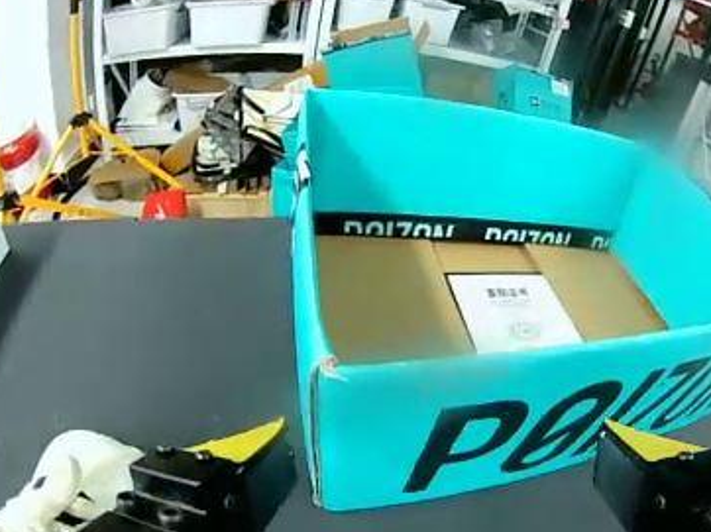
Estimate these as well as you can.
Ranking the teal cardboard box at pixel (505, 311) and the spot at (452, 95) by depth, the farther comes out as the spot at (452, 95).
The camera's distance to the spot at (572, 476) is greater than its distance to the spot at (688, 366) by three inches.
Measured from the camera, the spot at (480, 44) is seventy-four inches away.
The distance between the lens and the spot at (594, 503) is nine inches.
Relative to the camera, the spot at (152, 187) sits at a depth of seventy inches.
The camera is separated from the spot at (315, 53) by seventy-two inches.
Between the spot at (315, 53) and the teal cardboard box at pixel (505, 311), the distance is seventy-two inches.
